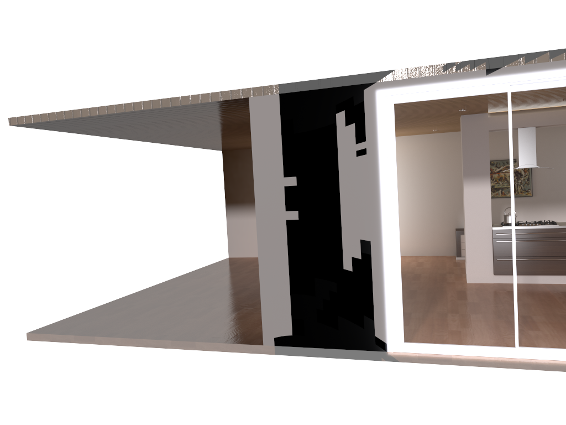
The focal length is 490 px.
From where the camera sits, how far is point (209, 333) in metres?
5.96

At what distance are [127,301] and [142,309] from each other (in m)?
0.76

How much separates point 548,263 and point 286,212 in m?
4.70

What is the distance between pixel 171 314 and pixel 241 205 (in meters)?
5.55

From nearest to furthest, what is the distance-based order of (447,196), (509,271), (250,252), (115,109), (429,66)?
(429,66) → (115,109) → (509,271) → (447,196) → (250,252)

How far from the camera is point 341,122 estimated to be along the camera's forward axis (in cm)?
496

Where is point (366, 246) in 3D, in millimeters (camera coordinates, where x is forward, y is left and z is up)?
(4963, -848, -344)

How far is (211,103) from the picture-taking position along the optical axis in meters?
5.48

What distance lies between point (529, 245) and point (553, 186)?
10.7 ft

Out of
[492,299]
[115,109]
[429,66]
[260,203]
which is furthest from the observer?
[492,299]

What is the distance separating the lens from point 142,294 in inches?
336

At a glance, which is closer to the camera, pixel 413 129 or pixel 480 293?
pixel 480 293

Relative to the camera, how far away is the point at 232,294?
8119 mm

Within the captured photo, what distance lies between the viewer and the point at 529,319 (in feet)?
19.1

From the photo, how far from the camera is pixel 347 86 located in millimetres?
4916

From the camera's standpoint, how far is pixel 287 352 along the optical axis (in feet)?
17.4

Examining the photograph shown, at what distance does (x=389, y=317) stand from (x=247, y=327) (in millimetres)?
1948

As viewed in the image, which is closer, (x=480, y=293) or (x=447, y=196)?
(x=480, y=293)

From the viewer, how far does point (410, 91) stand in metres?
4.74

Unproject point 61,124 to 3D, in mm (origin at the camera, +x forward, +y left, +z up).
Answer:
(6412, 2896, 1153)

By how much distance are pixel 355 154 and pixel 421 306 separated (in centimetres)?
279

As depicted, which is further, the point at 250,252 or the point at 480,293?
the point at 250,252

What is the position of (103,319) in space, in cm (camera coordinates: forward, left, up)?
(694, 254, -151)
